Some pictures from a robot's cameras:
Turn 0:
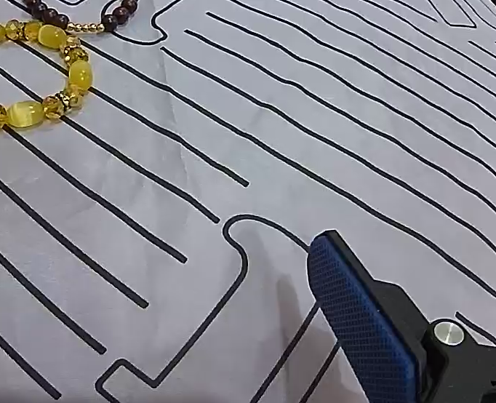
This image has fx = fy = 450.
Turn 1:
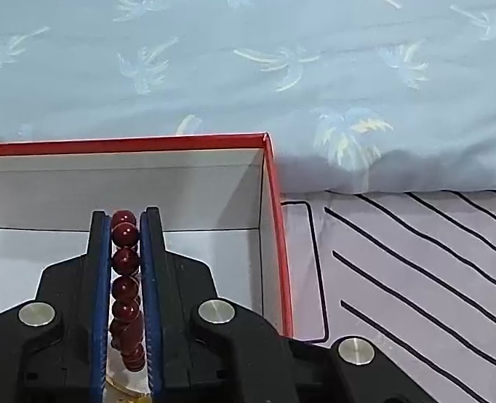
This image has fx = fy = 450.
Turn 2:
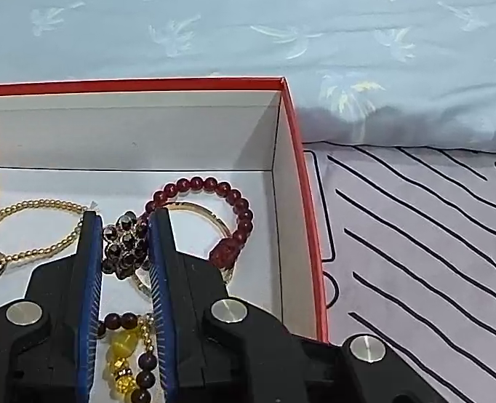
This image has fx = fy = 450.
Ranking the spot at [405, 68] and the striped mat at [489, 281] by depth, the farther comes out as the spot at [405, 68].
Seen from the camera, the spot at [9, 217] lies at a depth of 0.233 metres.
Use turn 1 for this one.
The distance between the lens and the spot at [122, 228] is 0.121 metres.
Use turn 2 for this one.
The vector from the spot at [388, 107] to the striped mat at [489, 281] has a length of 0.117 metres.
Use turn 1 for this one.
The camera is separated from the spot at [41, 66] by 0.259 metres.
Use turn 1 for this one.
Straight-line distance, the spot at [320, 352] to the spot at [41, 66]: 0.259 metres.
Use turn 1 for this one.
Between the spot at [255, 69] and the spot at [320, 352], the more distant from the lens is the spot at [255, 69].
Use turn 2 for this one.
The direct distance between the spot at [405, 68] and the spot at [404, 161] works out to 0.060 metres.
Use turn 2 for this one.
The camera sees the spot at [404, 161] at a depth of 0.272 metres.
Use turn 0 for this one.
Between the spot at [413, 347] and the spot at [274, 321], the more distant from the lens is the spot at [274, 321].
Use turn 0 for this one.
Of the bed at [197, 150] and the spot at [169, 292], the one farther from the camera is the bed at [197, 150].
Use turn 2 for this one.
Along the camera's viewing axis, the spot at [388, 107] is 0.256 metres out.
